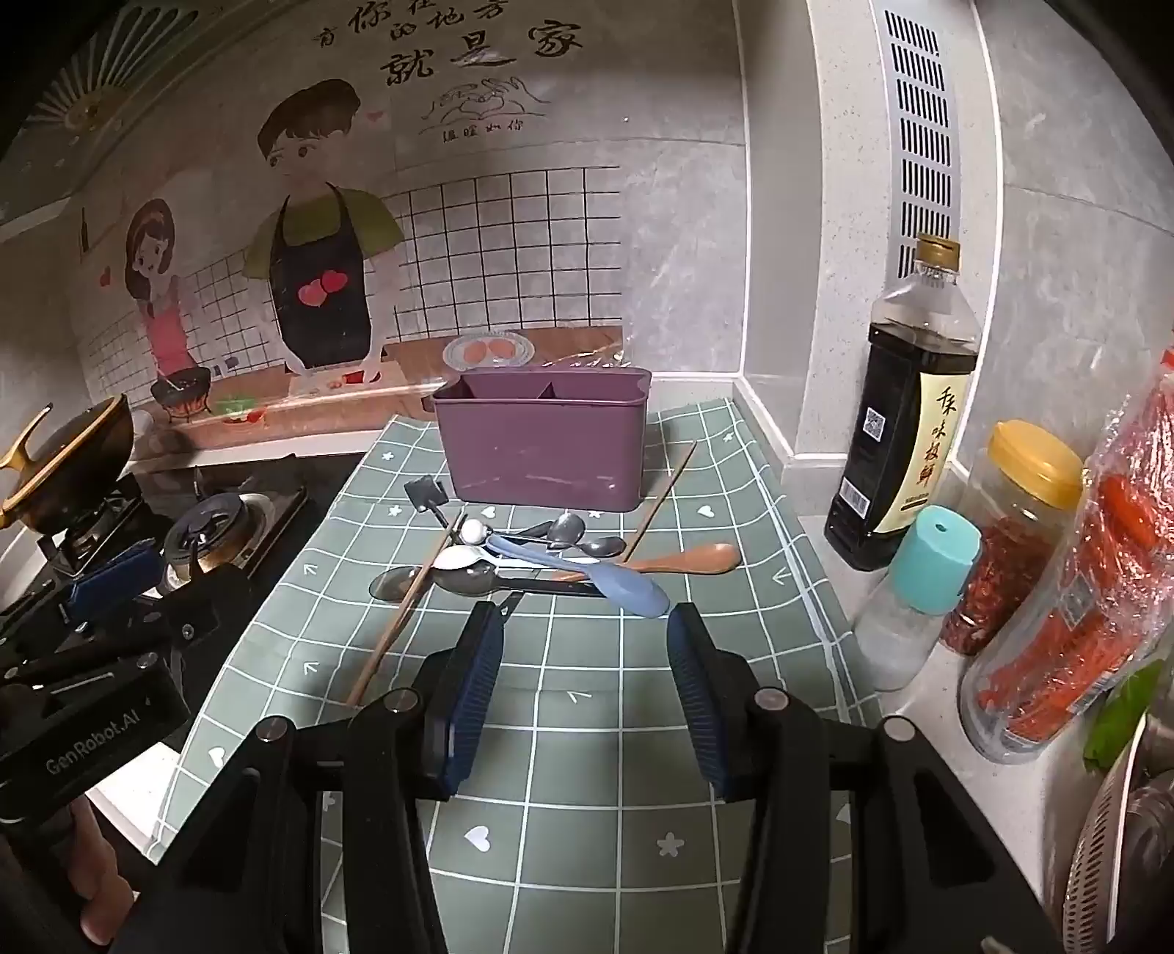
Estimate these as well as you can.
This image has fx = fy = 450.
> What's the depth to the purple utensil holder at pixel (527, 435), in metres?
Somewhere near 0.376 metres.
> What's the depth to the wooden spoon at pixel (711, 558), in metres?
Somewhere near 0.342 metres.
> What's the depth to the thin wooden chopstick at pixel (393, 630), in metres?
Somewhere near 0.296 metres.
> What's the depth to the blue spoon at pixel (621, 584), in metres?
Somewhere near 0.314 metres.
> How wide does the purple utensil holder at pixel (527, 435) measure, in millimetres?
I'd say 181 millimetres.
